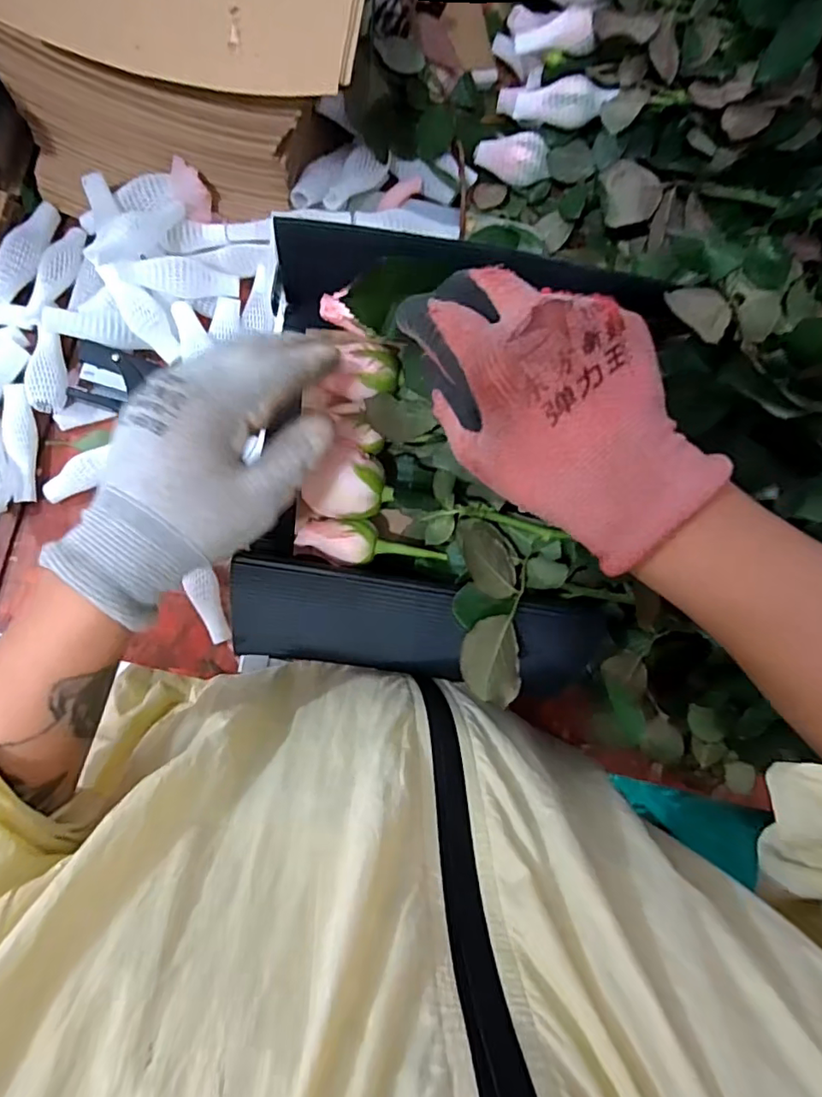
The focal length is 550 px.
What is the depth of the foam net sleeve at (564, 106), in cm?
46.1
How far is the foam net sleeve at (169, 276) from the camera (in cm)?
43.4
